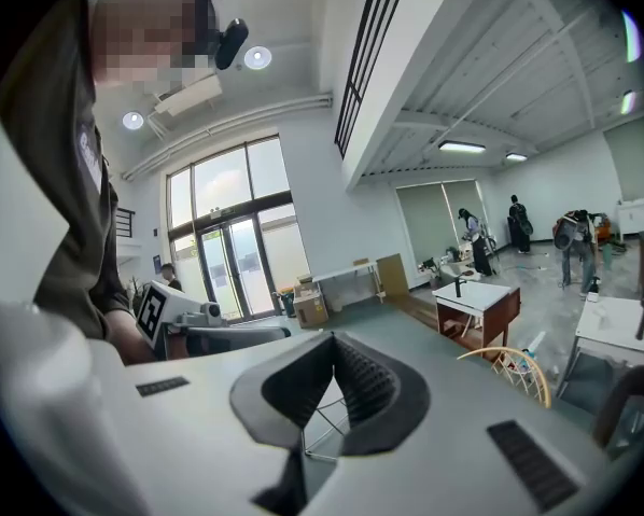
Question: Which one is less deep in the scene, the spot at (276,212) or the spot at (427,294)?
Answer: The spot at (427,294)

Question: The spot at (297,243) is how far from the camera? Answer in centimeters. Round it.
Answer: 357 centimetres

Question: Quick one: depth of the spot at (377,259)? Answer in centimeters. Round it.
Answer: 340 centimetres

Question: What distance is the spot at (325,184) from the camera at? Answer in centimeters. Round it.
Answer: 333 centimetres

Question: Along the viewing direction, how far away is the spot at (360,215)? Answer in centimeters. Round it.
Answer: 338 centimetres

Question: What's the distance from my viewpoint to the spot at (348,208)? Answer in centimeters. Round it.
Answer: 337 centimetres

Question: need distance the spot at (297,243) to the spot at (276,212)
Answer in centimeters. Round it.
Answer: 87 centimetres

